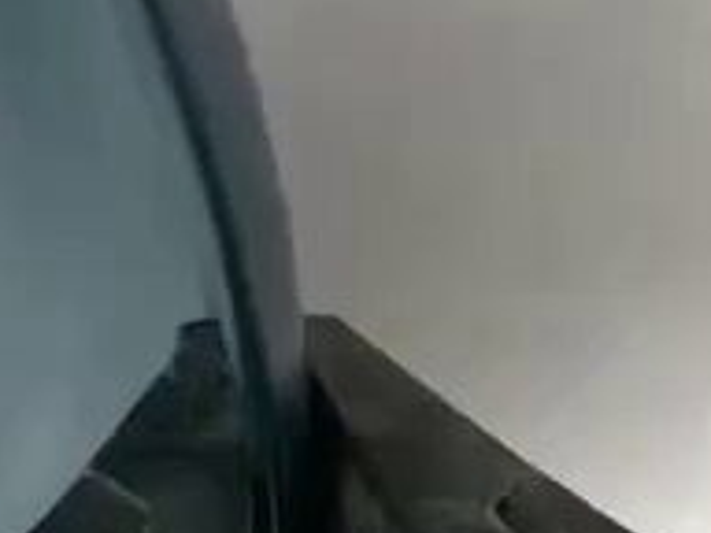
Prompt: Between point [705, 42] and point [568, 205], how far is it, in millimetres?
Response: 24 millimetres

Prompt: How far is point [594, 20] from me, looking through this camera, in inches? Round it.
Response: 5 inches

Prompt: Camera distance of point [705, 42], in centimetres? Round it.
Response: 13 centimetres

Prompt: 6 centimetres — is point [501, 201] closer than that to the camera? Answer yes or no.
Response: no

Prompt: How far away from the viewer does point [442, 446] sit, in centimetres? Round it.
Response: 8 centimetres

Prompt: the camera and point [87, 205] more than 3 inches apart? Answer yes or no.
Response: yes

